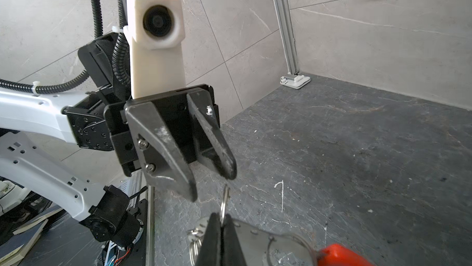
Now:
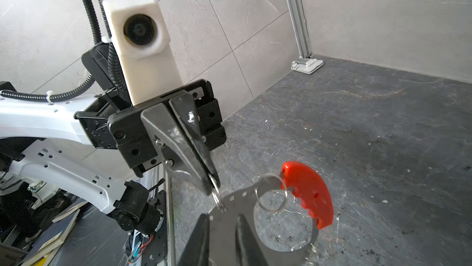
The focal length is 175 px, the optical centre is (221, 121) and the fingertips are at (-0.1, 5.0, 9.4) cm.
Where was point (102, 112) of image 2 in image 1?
[93, 110]
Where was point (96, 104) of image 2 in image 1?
[86, 101]
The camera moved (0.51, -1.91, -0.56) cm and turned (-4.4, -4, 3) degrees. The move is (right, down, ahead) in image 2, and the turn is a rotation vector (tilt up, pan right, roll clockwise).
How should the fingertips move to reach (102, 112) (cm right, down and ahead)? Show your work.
In image 1: (93, 110)
Lens distortion: small
Without the rotation = (93, 110) rotated by (4.4, 4, -3) degrees = (109, 103)
Shift in y = 103 − 112 = -9 px, too small to triangulate
Depth by eye ≈ 24.1 cm
Right of the camera = (x − centre x) × depth / focal length = (102 − 221) × 24.1 / 175 = -16.4 cm
Down from the camera = (y − centre y) × depth / focal length = (112 − 121) × 24.1 / 175 = -1.2 cm
From the fingertips = (right, down, depth) − fingertips = (-16.4, -1.2, 24.1) − (-0.1, 5.0, 9.4) = (-16.3, -6.2, 14.7) cm
Between the fingers? no
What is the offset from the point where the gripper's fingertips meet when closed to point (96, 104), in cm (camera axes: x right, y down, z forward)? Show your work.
In image 1: (86, 101)
Lens distortion: small
Without the rotation = (86, 101) rotated by (4.4, 4, -3) degrees = (102, 95)
Shift in y = 95 − 104 = -9 px, too small to triangulate
Depth by eye ≈ 25.0 cm
Right of the camera = (x − centre x) × depth / focal length = (96 − 221) × 25.0 / 175 = -17.9 cm
Down from the camera = (y − centre y) × depth / focal length = (104 − 121) × 25.0 / 175 = -2.4 cm
From the fingertips = (right, down, depth) − fingertips = (-17.9, -2.4, 25.0) − (-0.1, 5.0, 9.4) = (-17.8, -7.4, 15.6) cm
Between the fingers? no
